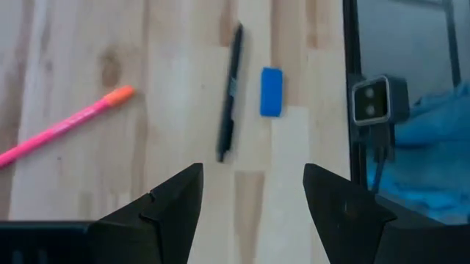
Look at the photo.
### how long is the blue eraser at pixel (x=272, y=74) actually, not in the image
5.1 centimeters

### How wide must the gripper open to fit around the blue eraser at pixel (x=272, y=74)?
2.4 centimeters

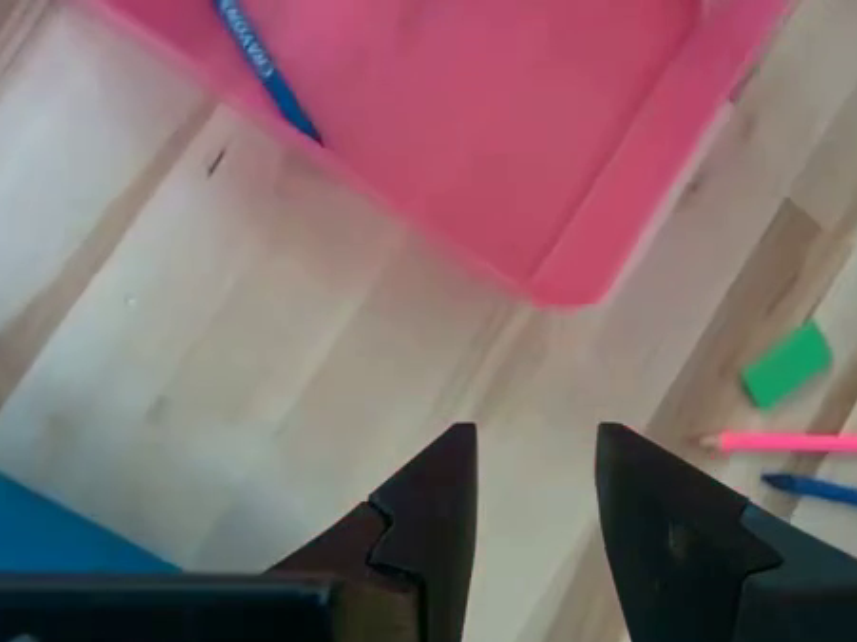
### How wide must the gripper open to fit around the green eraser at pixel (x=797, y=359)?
2.3 centimeters

